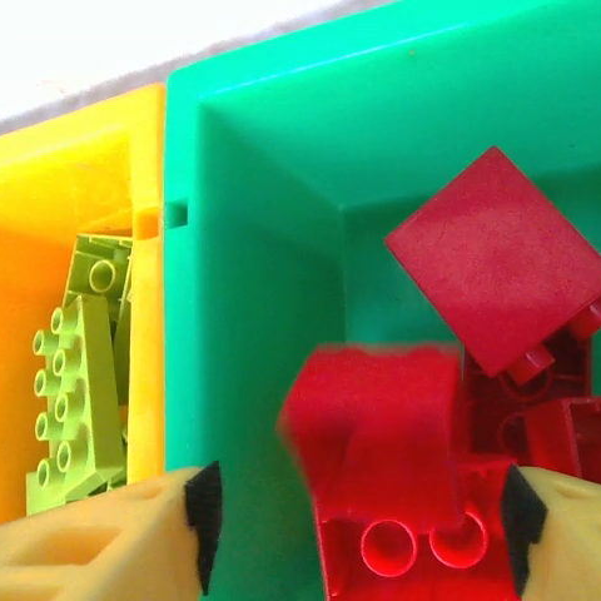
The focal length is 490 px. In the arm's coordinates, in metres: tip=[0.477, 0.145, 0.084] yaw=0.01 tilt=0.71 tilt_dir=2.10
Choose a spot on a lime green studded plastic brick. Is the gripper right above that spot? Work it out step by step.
Lime green studded plastic brick: at (79, 422)
Where the gripper would land: (443, 448)
Error right in the picture ≈ -0.108 m
Error up in the picture ≈ 0.007 m
Picture right, in the arm's axes = (cos(yaw), sin(yaw)) = (cos(0.01), sin(0.01)) = (1.000, 0.010)
Picture up, in the arm's axes = (-sin(yaw), cos(yaw)) = (-0.010, 1.000)
Move = error right × picture right + error up × picture up = -0.108 × (1.000, 0.010) + 0.007 × (-0.010, 1.000) = (-0.108, 0.006) m
New position = tip + move = (0.477, 0.145) + (-0.108, 0.006) = (0.369, 0.151) m
Length of the move = √((-0.108)² + 0.006²) = 0.108 m
Lined up (within 0.02 m)? 0.108 ≥ 0.02, so no
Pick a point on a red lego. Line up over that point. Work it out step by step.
Red lego: at (502, 266)
Where the gripper would land: (443, 448)
Error right in the picture ≈ 0.026 m
Error up in the picture ≈ 0.044 m
Picture right, in the arm's axes = (cos(yaw), sin(yaw)) = (cos(0.01), sin(0.01)) = (1.000, 0.010)
Picture up, in the arm's axes = (-sin(yaw), cos(yaw)) = (-0.010, 1.000)
Move = error right × picture right + error up × picture up = 0.026 × (1.000, 0.010) + 0.044 × (-0.010, 1.000) = (0.026, 0.044) m
New position = tip + move = (0.477, 0.145) + (0.026, 0.044) = (0.503, 0.189) m
Length of the move = √(0.026² + 0.044²) = 0.051 m
Lined up already (within 0.02 m)? 0.051 ≥ 0.02, so no
